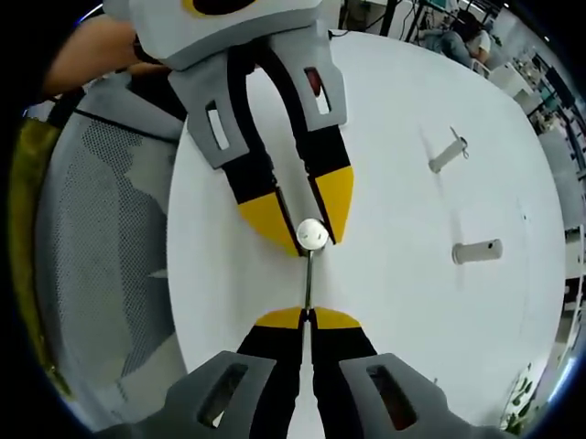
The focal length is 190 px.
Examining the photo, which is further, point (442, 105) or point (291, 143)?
point (442, 105)

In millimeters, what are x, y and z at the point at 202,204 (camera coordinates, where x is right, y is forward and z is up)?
(-105, 188, 21)

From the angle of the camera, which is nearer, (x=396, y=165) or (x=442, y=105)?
(x=396, y=165)

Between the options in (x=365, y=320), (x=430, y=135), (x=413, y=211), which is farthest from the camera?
(x=430, y=135)

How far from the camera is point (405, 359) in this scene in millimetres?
150

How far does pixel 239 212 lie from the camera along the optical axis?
185 mm

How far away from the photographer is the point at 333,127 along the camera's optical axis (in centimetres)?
8.4

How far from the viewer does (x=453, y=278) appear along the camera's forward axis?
0.551 feet

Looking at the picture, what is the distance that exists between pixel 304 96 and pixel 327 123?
0.017 metres

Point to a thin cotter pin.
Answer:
(309, 284)

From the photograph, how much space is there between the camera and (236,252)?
0.177 m

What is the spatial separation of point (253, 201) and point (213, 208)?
0.109 meters

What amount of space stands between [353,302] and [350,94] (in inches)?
10.11

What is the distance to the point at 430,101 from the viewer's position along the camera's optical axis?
0.733ft

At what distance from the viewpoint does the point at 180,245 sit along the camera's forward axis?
0.586ft

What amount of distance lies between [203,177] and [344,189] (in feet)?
0.545

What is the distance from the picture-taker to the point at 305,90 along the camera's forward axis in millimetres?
73

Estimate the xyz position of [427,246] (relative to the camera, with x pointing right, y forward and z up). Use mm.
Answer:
(134, 176, -24)
